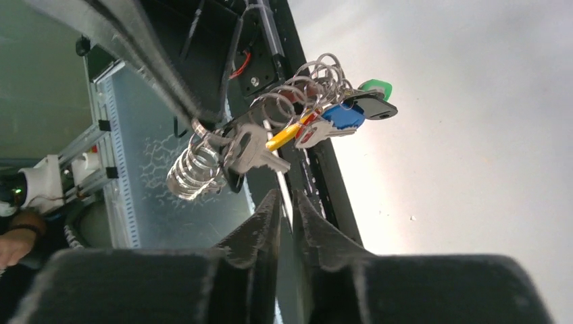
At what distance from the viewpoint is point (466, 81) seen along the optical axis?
12.61 inches

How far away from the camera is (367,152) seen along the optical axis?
0.380m

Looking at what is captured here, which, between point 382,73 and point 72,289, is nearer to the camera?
point 72,289

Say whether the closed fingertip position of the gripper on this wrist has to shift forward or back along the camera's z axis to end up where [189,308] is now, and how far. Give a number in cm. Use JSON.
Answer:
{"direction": "back", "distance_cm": 11.9}

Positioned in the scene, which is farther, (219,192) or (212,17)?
(219,192)

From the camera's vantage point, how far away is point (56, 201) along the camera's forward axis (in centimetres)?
80.9

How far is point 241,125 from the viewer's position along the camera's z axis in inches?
5.27

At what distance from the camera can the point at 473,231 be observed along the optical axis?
1.035 feet

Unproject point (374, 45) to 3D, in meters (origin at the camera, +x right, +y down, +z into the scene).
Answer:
(0.111, -0.151, 0.375)

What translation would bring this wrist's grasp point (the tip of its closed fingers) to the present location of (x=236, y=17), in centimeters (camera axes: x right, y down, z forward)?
(-2.9, -10.1, 1.8)

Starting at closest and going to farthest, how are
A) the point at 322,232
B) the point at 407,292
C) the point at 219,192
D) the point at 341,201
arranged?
the point at 407,292 → the point at 322,232 → the point at 341,201 → the point at 219,192

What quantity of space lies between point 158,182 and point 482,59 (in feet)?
1.933

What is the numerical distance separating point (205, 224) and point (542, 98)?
19.98 inches

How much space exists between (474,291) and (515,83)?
354 millimetres

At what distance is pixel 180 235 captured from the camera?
0.570 m

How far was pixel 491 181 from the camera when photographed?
12.09 inches

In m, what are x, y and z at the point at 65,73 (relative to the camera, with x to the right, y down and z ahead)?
(-1.042, -0.411, 1.338)

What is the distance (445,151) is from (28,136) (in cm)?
191.9

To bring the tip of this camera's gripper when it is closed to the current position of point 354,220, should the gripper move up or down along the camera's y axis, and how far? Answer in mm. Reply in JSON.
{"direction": "down", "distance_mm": 61}

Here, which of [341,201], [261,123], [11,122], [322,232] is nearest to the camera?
[322,232]

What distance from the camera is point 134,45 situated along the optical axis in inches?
5.47

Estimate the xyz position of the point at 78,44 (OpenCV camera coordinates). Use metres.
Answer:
(-0.578, -0.321, 0.787)

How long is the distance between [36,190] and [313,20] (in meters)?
0.860

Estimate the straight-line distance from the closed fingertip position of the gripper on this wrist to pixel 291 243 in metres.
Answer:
0.302

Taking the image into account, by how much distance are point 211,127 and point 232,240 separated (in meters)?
0.067

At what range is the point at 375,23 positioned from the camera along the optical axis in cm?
37.5
